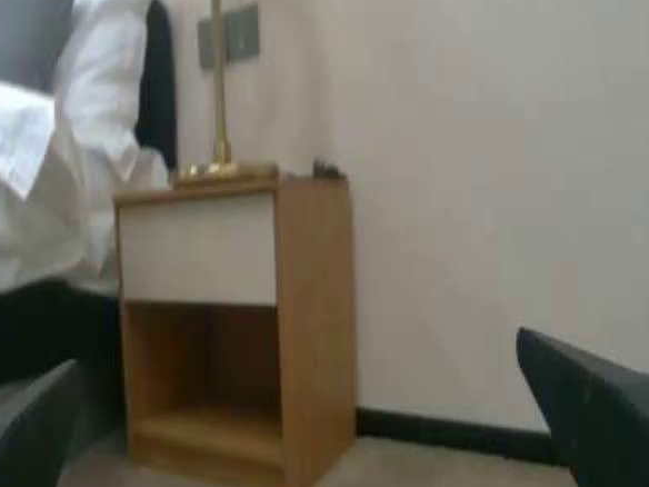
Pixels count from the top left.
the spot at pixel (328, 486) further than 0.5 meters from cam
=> yes
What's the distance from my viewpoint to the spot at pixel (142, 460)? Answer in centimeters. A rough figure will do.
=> 111 centimeters
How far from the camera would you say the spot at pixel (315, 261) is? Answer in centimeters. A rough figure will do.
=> 105 centimeters
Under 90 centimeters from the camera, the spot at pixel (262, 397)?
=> no
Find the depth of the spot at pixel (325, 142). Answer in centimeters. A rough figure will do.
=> 125 centimeters
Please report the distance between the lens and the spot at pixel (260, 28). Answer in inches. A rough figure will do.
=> 51 inches
